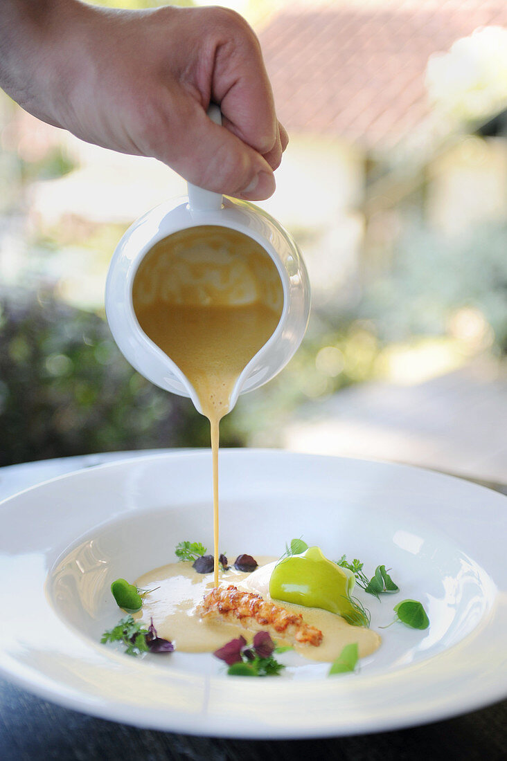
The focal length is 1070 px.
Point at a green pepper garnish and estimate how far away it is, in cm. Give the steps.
Location: (314, 583)
Endpoints: (273, 569), (356, 605)
Apparent size = sqrt((356 - 273)**2 + (605 - 569)**2) = 90 px
Physical size ~ 4.1 cm
Distance from the camera = focal length * physical size / apparent size = 1070 * 4.1 / 90 = 48.7 cm
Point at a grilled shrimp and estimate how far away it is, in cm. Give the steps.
Location: (258, 614)
Endpoints: (204, 598), (322, 637)
Apparent size = sqrt((322 - 204)**2 + (637 - 598)**2) = 124 px
Physical size ~ 5.5 cm
Distance from the camera = focal length * physical size / apparent size = 1070 * 5.5 / 124 = 47.5 cm
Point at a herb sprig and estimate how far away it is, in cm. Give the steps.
Location: (251, 656)
Endpoints: (213, 654), (289, 649)
Apparent size = sqrt((289 - 213)**2 + (654 - 649)**2) = 76 px
Physical size ~ 3.1 cm
Distance from the camera = focal length * physical size / apparent size = 1070 * 3.1 / 76 = 43.6 cm
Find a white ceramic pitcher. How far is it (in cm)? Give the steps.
Location: (197, 218)
Endpoints: (105, 306), (302, 261)
Apparent size = sqrt((302 - 105)**2 + (306 - 261)**2) = 202 px
Physical size ~ 9.1 cm
Distance from the camera = focal length * physical size / apparent size = 1070 * 9.1 / 202 = 48.2 cm
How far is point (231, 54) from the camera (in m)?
0.454
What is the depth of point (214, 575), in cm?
51.7
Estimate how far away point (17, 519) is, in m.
0.498
